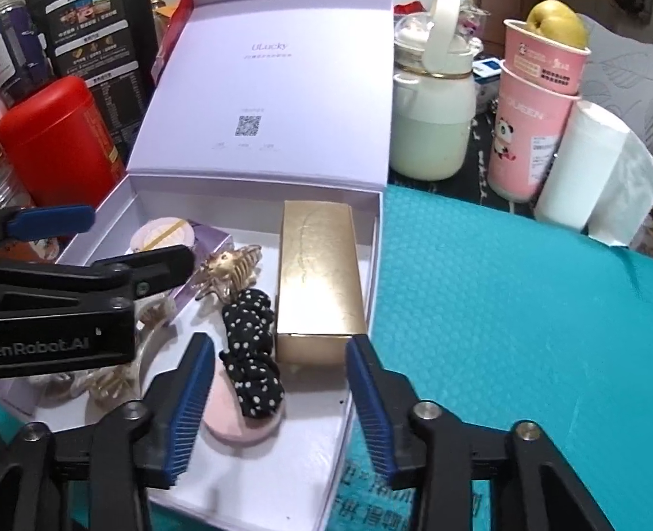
So how far away from us is the black polka-dot fabric scrunchie @ (253, 356) in this picture, in inches? 7.1
So how far away from us is the spot at (231, 323) in this picture, in inches? 8.1
So how far away from us is the spot at (531, 0) in this picture, in inches? 90.5
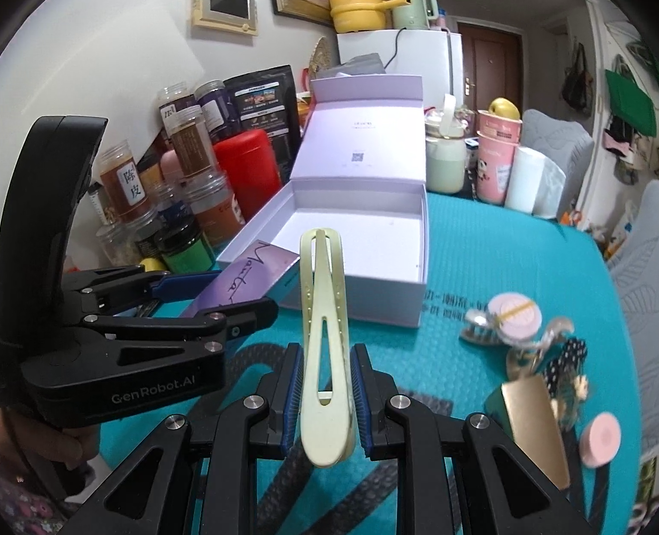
So how far away from us is the lavender box @ (371, 297) in this picture, in inches? 9.4
So how far away from us is the spot at (449, 318) in this picture, in inches? 9.8
So how far away from us is the spot at (377, 417) in this picture, in inches? 2.6
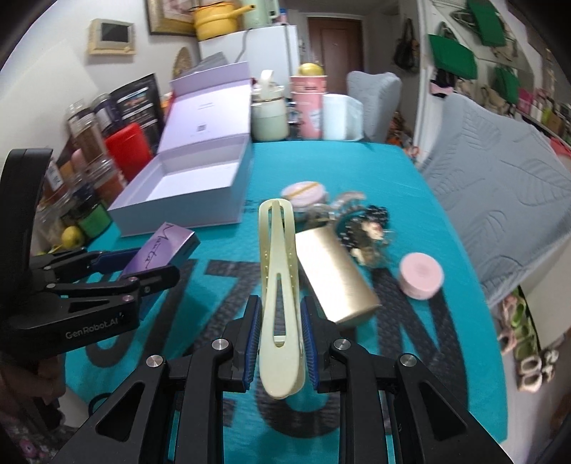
So how far away from us is the pale green pot @ (269, 114) in this picture, in inches? 18.4
So how far away from us is the pale yellow hair clip @ (280, 286) in this picture, in inches? 4.7
So how far away from us is the spot at (361, 164) in this picture, in inches? 15.2
